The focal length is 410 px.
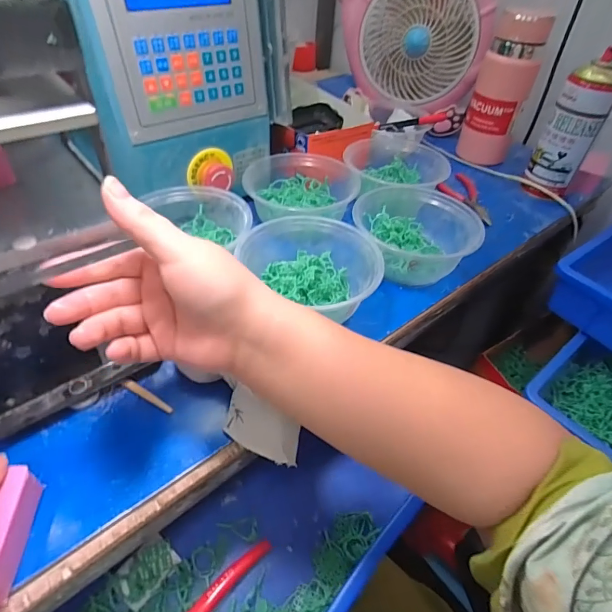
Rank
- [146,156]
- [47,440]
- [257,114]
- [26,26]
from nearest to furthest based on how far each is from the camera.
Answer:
1. [26,26]
2. [47,440]
3. [146,156]
4. [257,114]

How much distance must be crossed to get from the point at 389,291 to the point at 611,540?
0.283 m

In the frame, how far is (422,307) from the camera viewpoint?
43.3 cm

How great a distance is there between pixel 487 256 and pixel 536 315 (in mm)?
377

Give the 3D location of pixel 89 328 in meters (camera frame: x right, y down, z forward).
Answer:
(-0.116, 0.012, 0.221)

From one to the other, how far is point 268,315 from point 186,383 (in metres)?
0.163

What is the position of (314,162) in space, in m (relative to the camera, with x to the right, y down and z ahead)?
(0.010, -0.180, 0.520)

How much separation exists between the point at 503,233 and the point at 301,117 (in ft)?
1.154

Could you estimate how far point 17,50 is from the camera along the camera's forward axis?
18.8 centimetres

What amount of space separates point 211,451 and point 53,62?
0.256 meters

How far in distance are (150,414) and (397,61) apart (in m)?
0.662

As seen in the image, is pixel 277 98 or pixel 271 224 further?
pixel 277 98

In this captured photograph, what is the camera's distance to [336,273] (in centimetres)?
41.8

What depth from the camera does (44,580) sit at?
251 millimetres

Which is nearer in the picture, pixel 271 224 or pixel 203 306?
pixel 203 306

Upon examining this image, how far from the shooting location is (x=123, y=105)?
1.279 feet

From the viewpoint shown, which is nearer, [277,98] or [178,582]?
[178,582]

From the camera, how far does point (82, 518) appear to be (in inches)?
10.76

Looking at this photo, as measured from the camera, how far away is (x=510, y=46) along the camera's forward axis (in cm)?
57.2

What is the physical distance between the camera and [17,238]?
0.766 feet

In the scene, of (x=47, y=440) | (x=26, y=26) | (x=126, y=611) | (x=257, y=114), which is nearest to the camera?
(x=26, y=26)

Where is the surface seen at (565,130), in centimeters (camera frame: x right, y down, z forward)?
(33.5, -22.6, 53.3)

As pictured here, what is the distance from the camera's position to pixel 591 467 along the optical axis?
0.245 m
